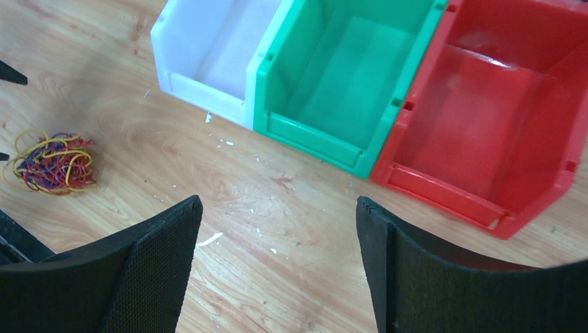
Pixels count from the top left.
For the green bin at x=308, y=139 to end up at the white bin at x=209, y=56, does it shift right or left?
Answer:
Left.
In the image, to move the white bin at x=209, y=56 to the green bin at x=308, y=139, is the direction down or up?
Answer:
Down.
Would the gripper's fingertips be short of the green bin at x=308, y=139 after a 30 centimeters push forward? True or false?
Answer:
False.
